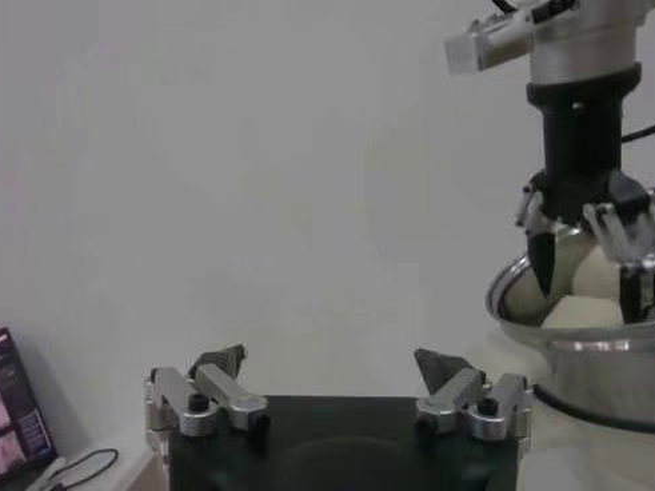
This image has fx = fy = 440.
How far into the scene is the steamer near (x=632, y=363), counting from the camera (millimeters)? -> Roughly 262 millimeters from the viewpoint.
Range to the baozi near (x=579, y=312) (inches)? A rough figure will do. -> Depth: 14 inches.
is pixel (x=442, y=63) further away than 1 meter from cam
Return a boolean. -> False
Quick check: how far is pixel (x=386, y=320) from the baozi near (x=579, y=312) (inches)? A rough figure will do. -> I get 14 inches.
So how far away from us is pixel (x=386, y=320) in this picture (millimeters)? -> I'd estimate 691 millimeters.
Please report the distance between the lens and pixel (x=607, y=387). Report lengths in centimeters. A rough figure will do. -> Roughly 28 centimeters.
